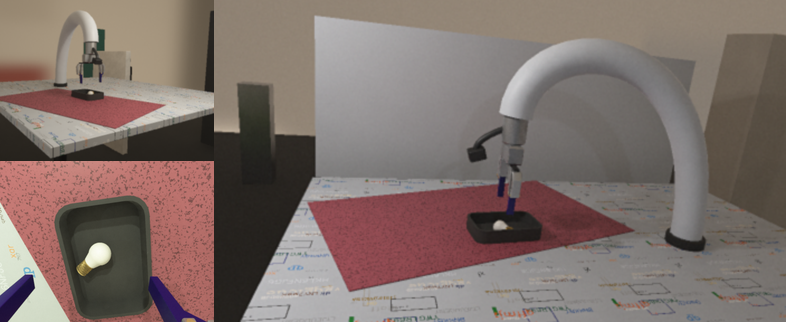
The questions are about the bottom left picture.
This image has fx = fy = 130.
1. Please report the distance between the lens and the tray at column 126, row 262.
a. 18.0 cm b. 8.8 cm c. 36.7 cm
a
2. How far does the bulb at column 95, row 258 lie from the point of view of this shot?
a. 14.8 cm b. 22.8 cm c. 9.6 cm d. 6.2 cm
a
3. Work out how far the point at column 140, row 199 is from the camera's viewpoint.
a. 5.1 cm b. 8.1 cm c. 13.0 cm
c
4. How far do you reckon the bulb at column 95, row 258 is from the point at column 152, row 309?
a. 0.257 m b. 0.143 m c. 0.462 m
b
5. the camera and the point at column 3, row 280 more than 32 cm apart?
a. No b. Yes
a
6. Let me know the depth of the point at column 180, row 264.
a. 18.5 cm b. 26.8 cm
a
